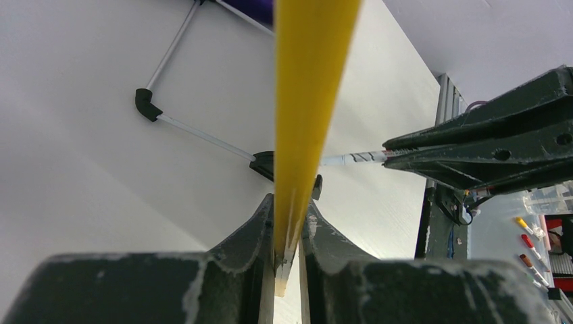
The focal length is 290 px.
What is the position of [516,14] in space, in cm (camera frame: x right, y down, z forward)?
(45.8, -30.3, 58.7)

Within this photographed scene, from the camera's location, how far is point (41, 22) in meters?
0.190

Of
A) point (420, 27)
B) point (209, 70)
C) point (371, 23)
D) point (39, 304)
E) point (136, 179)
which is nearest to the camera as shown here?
point (39, 304)

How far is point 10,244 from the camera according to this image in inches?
5.91

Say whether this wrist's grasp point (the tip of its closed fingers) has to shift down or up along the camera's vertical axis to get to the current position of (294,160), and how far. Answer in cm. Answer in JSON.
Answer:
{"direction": "up", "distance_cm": 1.9}

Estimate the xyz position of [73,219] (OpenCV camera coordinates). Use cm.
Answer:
(-12.8, 3.3, 16.9)

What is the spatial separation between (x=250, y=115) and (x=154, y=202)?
0.393 ft

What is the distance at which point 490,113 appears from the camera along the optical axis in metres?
0.206

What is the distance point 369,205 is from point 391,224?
0.150 ft

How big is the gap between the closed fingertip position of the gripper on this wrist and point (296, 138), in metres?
0.099

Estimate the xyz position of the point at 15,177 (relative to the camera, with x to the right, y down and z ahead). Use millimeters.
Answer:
(-152, 8, 159)

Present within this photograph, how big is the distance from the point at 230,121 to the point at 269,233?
182mm

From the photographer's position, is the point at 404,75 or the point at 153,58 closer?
the point at 153,58

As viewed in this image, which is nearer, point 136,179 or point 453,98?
point 136,179

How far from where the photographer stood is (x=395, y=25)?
1.962 ft

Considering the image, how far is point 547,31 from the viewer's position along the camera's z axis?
587 millimetres

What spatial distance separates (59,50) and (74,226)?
0.117 meters

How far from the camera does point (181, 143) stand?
226 mm

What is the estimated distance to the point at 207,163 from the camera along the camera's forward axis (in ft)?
0.772

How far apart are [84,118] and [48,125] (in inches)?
0.76

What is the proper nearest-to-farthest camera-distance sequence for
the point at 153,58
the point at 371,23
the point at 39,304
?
the point at 39,304 < the point at 153,58 < the point at 371,23

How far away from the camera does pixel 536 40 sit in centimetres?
60.4

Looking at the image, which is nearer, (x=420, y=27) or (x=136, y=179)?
(x=136, y=179)

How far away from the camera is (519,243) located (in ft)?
2.251

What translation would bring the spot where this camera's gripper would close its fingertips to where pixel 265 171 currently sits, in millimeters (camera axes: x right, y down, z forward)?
(-21, -12, 113)

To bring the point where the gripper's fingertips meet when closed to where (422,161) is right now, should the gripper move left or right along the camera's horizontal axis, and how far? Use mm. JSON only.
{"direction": "right", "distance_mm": 105}

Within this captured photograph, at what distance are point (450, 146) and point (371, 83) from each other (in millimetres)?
264
